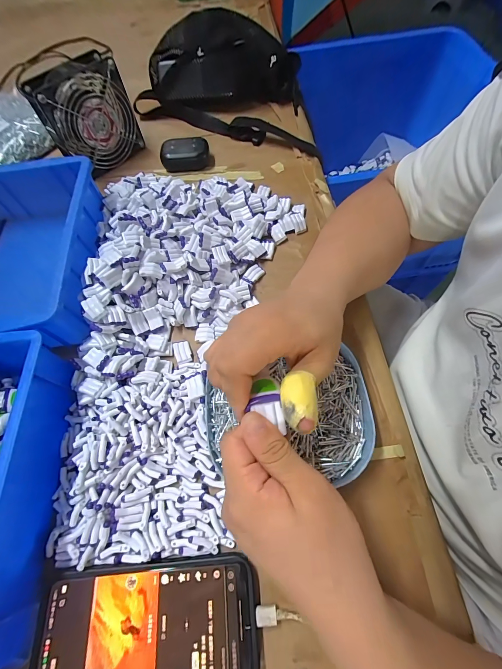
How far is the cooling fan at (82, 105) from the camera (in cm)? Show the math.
Edge pixels: (61, 63), (113, 169)
Real size: about 16.9 cm
Size in the image = sqrt((113 - 61)^2 + (169 - 63)^2) = 118 px
Focal length: about 290 px
Distance from the camera = focal length * real size / size in the image = 290 * 16.9 / 118 = 41.5 cm
